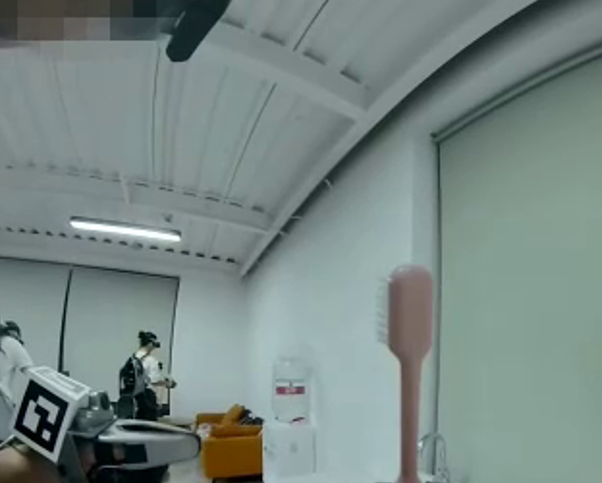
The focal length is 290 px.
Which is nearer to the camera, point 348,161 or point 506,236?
point 506,236

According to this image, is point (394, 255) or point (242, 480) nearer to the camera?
point (394, 255)

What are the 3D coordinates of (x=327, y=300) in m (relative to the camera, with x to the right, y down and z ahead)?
(0.163, 0.384, 1.945)

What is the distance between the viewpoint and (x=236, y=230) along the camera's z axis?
379.3 cm

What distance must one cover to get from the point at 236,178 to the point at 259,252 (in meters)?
1.16

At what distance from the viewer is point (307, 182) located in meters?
2.42

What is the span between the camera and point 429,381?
1056 mm

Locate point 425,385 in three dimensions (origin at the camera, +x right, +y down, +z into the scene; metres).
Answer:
(0.506, 0.597, 1.046)

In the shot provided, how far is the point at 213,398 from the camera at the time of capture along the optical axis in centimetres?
388.1

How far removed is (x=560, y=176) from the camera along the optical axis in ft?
2.75

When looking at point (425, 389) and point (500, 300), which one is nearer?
point (500, 300)

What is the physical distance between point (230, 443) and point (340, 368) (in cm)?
157.0

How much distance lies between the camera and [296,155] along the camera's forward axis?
247.7 cm

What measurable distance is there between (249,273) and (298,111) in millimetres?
3050

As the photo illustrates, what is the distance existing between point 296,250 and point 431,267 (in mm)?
1690

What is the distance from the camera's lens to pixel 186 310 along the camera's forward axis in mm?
4291

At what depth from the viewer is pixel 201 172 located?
2.80m

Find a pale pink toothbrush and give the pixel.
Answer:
(408, 410)
